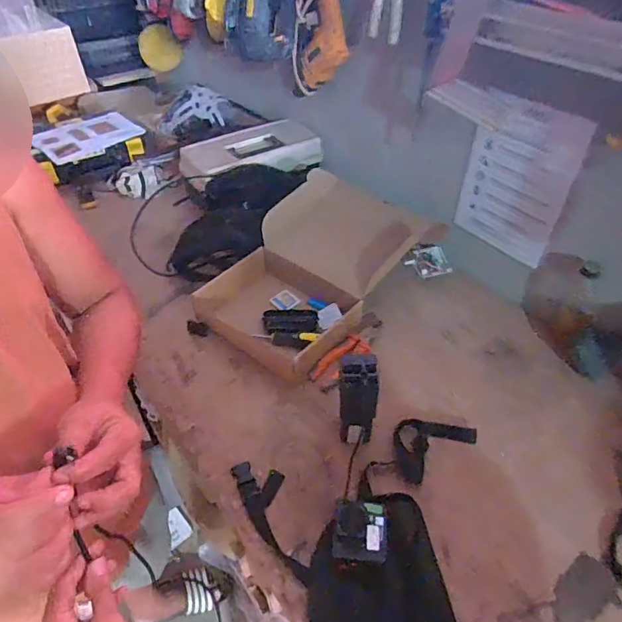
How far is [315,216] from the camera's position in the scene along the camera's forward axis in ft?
3.556

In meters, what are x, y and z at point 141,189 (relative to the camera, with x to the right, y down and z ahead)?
(-0.495, -0.355, 1.384)

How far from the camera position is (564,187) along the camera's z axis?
0.857m

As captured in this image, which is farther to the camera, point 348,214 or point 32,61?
point 32,61

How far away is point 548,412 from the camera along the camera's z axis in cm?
82.7

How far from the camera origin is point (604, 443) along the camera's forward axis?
2.524ft

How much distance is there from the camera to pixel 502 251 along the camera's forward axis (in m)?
1.015

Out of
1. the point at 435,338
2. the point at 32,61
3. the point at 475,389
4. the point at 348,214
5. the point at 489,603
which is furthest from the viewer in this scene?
the point at 32,61

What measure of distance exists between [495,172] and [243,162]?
0.654 meters

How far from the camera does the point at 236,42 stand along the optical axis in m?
1.227

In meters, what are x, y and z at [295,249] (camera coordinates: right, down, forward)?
(-0.034, -0.134, 1.036)

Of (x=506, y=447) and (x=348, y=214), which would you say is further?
(x=348, y=214)

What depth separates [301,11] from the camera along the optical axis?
110.3 cm

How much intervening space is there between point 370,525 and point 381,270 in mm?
536

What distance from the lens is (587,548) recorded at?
65.4cm

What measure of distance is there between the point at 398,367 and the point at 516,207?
1.319 ft

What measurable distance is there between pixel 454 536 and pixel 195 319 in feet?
2.040

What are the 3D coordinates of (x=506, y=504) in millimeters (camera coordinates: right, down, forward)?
(290, 287, 702)

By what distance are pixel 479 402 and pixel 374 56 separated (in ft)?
2.510

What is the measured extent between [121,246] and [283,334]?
0.535 metres

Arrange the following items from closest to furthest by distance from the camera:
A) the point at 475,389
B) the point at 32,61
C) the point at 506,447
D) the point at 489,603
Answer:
the point at 489,603 < the point at 506,447 < the point at 475,389 < the point at 32,61

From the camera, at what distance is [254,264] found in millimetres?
1085
